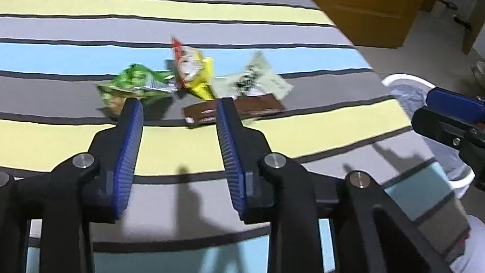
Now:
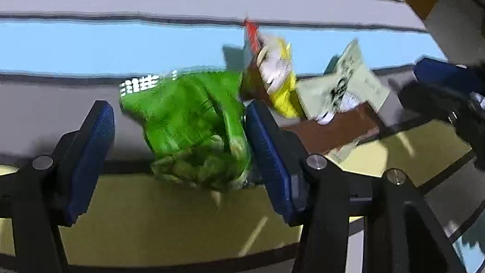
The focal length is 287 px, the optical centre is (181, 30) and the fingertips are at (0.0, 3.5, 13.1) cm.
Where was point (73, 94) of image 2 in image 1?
[72, 84]
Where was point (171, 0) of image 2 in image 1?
[135, 33]
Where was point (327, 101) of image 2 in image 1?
[233, 90]
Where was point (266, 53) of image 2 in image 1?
[186, 58]
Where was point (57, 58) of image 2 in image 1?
[61, 65]
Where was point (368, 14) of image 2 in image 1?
[291, 36]
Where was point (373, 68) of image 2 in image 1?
[282, 73]
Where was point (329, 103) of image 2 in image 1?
[236, 92]
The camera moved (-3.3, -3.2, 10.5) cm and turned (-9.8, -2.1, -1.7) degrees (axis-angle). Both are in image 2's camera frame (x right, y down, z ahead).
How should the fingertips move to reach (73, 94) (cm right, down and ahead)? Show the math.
Same point in image 1: (72, 84)
Lens distortion: small
With the camera's turn undone = (72, 84) rotated by (9.8, 2.1, 1.7) degrees = (85, 31)
Disparity in y = 31 - 94 = -63 px
Pixels from centre = 31 - 30 = 1 px
Depth = (focal length · move down - pixels from centre · move ahead) / disparity = (287 · (-3.2) - 1 · 10.5) / (-63) = (-918.4 - 10.5) / (-63) = -928.9 / (-63) = 14.7 cm
Right of the camera ≈ -6.0 cm
Down from the camera ≈ 3.5 cm
From the fingertips = (right, down, depth) - fingertips = (-6.0, 3.5, 14.7) - (0.0, 3.5, 13.1) = (-6.0, 0.0, 1.6) cm
Between the fingers? no
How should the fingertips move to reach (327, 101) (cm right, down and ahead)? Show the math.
Same point in image 1: (233, 90)
Lens distortion: too large to triangulate
Estimated depth ≈ 15.6 cm
Right of the camera ≈ 8.9 cm
Down from the camera ≈ 4.3 cm
From the fingertips = (right, down, depth) - fingertips = (8.9, 4.3, 15.6) - (0.0, 3.5, 13.1) = (8.9, 0.8, 2.5) cm
Between the fingers? no
